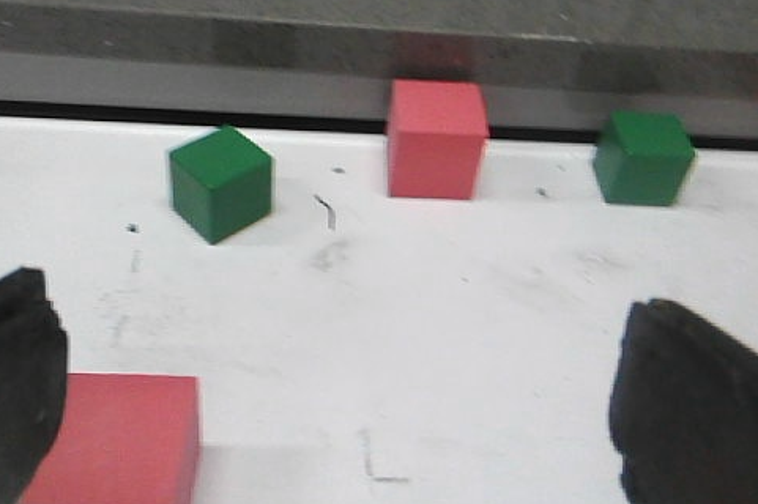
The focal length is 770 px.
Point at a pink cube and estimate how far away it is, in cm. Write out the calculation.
Pixel: (437, 129)
Endpoints: (435, 198), (440, 83)
Apparent size = √((440 − 435)² + (198 − 83)²) = 115 px
Real size ≈ 7.9 cm
Distance = focal length × real size ÷ apparent size = 770 × 7.9 ÷ 115 = 52.9 cm
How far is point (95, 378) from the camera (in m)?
0.333
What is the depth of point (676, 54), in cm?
53.9
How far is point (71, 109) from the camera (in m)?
0.570
